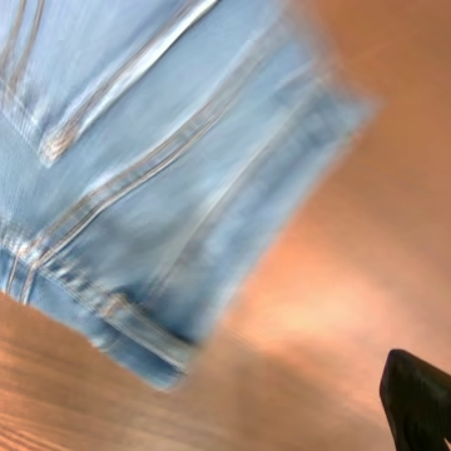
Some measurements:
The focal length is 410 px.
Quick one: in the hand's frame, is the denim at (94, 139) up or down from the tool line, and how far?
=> up 2.6 cm
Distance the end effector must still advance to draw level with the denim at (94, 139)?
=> around 11.5 cm
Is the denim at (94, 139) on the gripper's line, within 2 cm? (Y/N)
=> N
